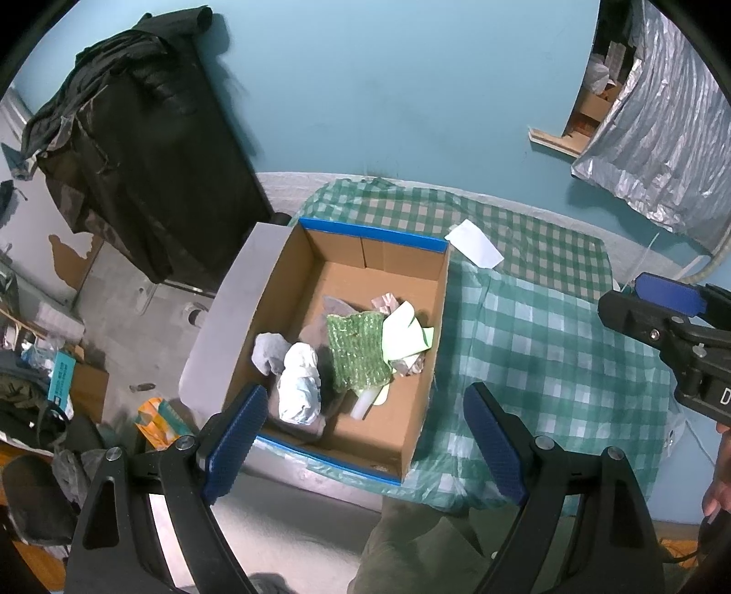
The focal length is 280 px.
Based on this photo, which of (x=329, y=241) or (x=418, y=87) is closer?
(x=329, y=241)

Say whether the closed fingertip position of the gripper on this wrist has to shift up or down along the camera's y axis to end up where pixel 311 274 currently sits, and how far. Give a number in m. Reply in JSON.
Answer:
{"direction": "up", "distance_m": 0.092}

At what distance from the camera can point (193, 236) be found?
81.2 cm

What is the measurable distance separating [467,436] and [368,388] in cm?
16.4

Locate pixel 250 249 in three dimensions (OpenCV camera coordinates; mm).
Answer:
(-229, -117, 523)

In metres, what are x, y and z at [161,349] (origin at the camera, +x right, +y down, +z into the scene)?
(-1.117, 0.230, 1.241)

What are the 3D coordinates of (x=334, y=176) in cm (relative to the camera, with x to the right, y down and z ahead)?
(-11.6, -51.4, 100.6)

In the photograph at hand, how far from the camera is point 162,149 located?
1.819 feet

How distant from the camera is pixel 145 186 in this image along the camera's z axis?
0.555 metres

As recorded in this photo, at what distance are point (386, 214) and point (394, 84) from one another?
0.470 meters

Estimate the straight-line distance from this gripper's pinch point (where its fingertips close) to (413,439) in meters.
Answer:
0.196

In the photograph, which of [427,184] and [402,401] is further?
[427,184]

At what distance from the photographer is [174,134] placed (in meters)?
0.570

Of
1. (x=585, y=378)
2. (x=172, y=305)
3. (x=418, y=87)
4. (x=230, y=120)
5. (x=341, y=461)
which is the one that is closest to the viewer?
(x=341, y=461)

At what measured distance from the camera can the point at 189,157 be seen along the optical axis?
67.0 centimetres

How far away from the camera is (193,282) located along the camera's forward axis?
1.074 m

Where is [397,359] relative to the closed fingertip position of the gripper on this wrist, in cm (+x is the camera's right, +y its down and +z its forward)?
(4.6, 3.5, 24.0)

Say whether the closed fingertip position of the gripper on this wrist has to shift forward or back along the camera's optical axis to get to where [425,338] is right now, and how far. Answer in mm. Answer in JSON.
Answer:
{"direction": "forward", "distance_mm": 223}

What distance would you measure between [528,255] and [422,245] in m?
0.683

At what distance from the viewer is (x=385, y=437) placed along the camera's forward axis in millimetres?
367

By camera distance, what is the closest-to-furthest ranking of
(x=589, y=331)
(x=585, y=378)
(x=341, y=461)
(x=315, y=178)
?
(x=341, y=461)
(x=585, y=378)
(x=589, y=331)
(x=315, y=178)

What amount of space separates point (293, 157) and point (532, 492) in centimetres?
114.2

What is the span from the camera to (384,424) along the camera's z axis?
14.77 inches

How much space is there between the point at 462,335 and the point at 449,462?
19.5 cm

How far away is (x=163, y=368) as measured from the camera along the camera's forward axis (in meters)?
1.197

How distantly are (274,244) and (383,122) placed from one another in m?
0.554

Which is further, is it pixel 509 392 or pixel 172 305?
pixel 172 305
